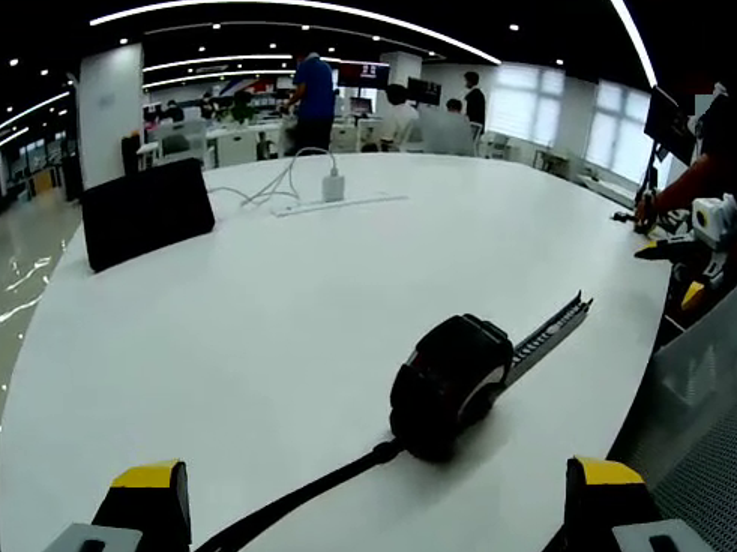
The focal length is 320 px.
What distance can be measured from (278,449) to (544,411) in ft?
0.685

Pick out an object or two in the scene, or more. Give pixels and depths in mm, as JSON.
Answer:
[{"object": "case", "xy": [448, 381], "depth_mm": 161}]

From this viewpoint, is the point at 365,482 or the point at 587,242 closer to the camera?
the point at 365,482

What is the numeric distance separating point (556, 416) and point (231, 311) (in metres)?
0.322

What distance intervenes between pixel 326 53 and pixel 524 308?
6.699m

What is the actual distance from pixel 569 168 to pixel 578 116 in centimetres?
105.3

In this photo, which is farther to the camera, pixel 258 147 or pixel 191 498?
pixel 258 147

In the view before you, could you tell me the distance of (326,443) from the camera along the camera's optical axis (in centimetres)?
19.2

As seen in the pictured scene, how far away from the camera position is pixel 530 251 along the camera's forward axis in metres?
0.514

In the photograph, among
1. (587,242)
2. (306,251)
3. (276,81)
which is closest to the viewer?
(306,251)

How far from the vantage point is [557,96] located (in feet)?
13.932

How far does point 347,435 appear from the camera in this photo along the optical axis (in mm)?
198

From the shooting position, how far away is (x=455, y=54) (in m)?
5.113

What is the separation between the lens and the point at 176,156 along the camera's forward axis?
2.435m

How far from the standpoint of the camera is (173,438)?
0.577 ft

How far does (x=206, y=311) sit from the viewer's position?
306mm

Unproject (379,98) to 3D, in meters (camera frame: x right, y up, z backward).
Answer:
(0.127, 3.219, -5.138)

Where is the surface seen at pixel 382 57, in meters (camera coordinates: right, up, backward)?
(0.177, 4.658, -5.642)
